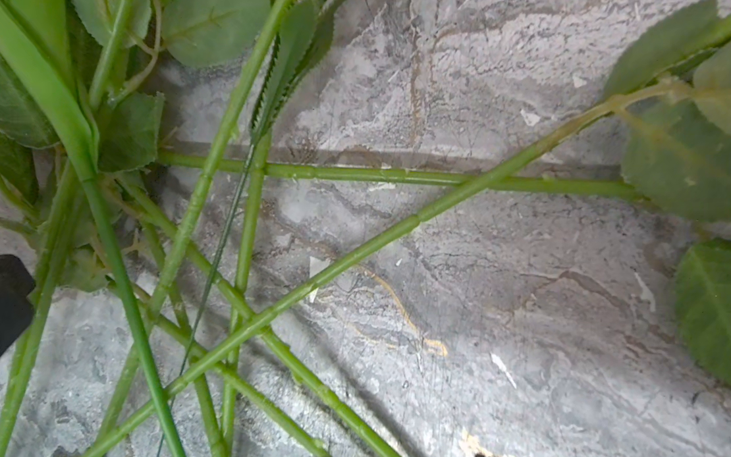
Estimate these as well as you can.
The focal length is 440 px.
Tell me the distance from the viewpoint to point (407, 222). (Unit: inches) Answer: The depth at point (407, 222) is 6 in.
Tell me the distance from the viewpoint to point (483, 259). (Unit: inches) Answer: The depth at point (483, 259) is 7 in.
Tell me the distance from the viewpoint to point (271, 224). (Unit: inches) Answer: The depth at point (271, 224) is 8 in.
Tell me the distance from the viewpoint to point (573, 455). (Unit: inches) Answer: The depth at point (573, 455) is 6 in.
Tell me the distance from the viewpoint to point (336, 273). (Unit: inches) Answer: The depth at point (336, 273) is 7 in.
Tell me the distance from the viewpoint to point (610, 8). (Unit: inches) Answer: The depth at point (610, 8) is 6 in.
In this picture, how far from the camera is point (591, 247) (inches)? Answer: From where the picture was taken, point (591, 247) is about 6 in away.
